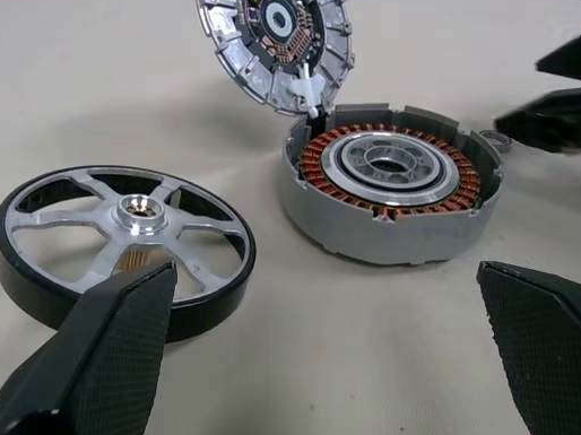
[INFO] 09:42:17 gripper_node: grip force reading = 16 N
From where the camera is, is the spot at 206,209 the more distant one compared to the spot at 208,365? yes
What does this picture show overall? A partly disassembled electric motor lies on a pale surface, with a spoked wheel-like part beside a round housing of copper coils, and dark gripper fingers at the edges.
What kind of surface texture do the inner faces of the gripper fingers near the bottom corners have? Fine ridged or grid-like texture
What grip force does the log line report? 16 N
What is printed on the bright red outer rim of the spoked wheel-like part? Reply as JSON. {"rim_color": "black", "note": "The outer rim is black, not red, and no printing is visible on it."}
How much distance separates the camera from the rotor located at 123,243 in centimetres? 14.0 centimeters
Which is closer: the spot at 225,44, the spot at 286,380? the spot at 286,380
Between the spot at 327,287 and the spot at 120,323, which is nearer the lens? the spot at 120,323
